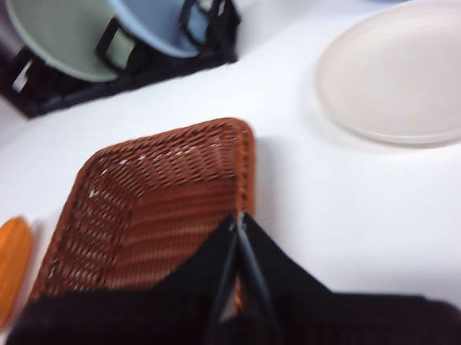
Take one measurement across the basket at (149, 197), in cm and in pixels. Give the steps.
Actual size ≈ 18.4 cm
Opposite edges: (52, 236), (253, 186)
Size in pixels = √((253 − 52)² + (236 − 186)²) = 207 px
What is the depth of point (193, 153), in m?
0.357
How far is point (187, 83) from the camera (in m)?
0.531
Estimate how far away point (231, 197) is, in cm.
35.7
